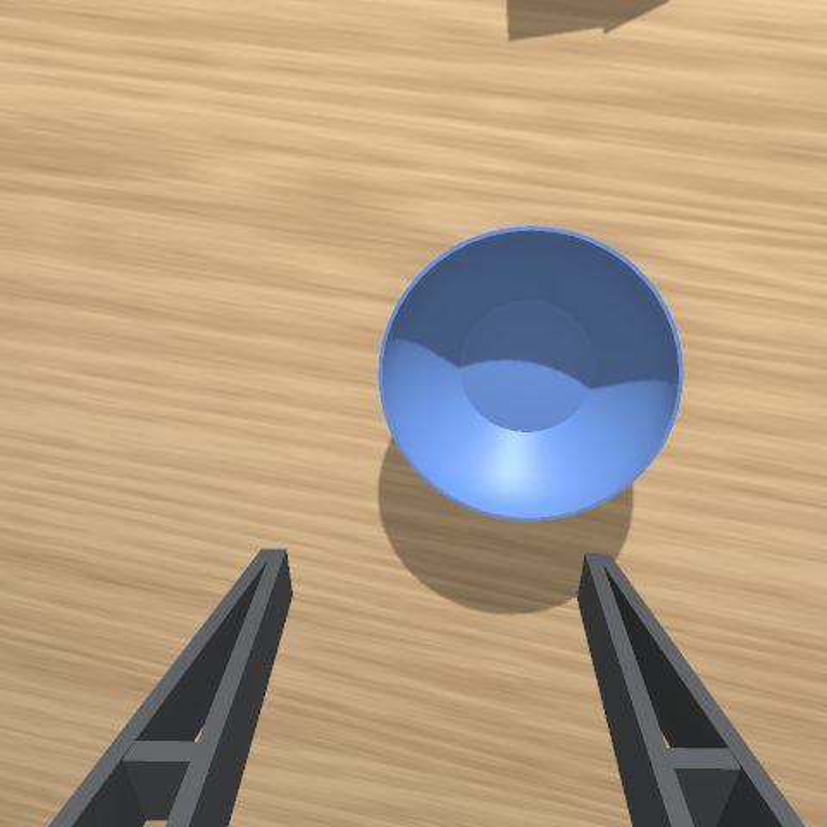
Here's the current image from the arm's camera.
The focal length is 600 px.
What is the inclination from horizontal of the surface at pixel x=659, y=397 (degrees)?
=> 54
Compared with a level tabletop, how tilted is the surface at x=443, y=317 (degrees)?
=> 41
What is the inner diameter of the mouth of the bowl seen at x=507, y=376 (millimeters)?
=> 124
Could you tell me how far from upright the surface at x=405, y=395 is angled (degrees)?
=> 39
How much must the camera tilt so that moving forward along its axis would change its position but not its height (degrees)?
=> 71
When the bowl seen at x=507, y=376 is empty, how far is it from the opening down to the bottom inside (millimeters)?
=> 33
